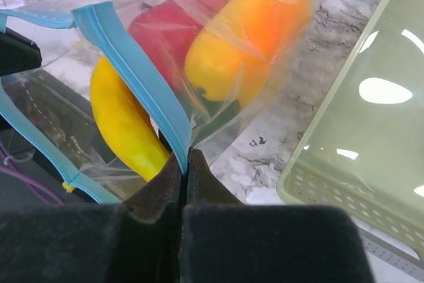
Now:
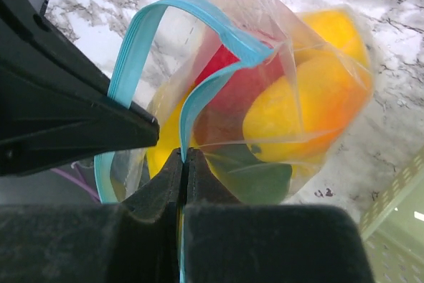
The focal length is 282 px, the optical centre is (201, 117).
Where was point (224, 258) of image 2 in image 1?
on the gripper
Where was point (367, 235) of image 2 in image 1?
[291, 164]
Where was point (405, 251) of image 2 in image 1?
[329, 179]
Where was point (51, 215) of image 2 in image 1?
on the gripper
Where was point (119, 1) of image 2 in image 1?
out of view
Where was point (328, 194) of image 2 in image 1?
[261, 142]
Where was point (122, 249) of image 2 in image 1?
on the gripper
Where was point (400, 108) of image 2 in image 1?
[311, 51]
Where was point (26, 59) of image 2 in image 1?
out of view
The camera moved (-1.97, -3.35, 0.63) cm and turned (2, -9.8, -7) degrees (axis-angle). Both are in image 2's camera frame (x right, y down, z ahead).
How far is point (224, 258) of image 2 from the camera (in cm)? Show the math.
In image 1: it moves with the camera, so can't triangulate
Depth by eye ≈ 3.0 cm
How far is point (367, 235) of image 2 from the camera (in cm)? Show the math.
In image 1: (291, 164)
Lens distortion: small
Without the rotation = (291, 164) rotated by (-2, 9.8, 7) degrees = (341, 193)
Shift in y = 193 - 235 = -42 px
Pixels from centre = 193 - 117 = 76 px
Depth = (focal length × move down - pixels from centre × move ahead) / shift = (282 × (-3.35) - 76 × 0.63) / (-42) = (-944.7 - 47.88) / (-42) = -992.58 / (-42) = 23.6 cm
